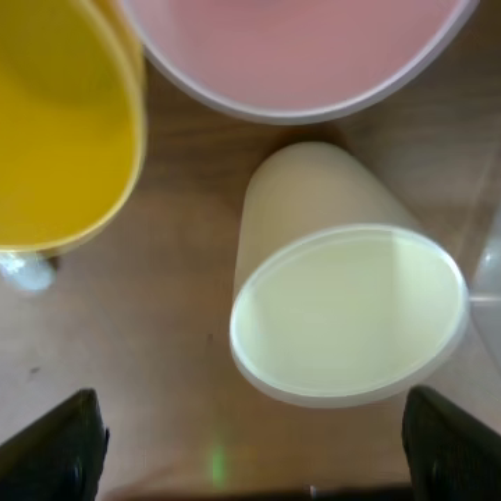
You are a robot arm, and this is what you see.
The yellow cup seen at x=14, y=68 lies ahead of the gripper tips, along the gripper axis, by 0.096 metres.
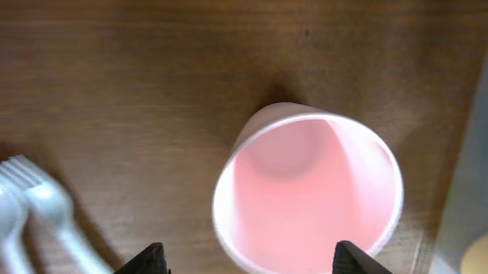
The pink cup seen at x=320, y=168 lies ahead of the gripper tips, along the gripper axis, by 0.098 metres.
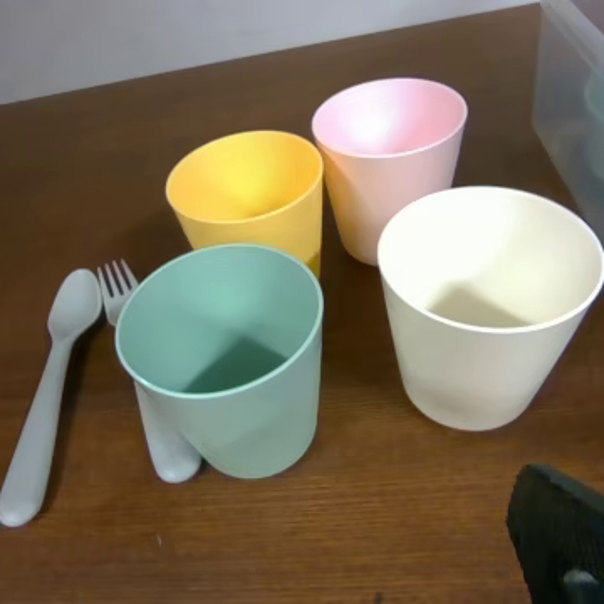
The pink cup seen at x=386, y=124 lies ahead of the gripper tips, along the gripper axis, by 0.252 metres.
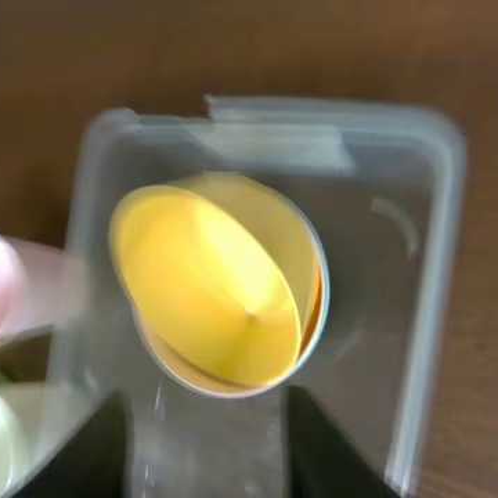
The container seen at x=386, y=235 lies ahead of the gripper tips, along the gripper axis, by 0.172 metres.
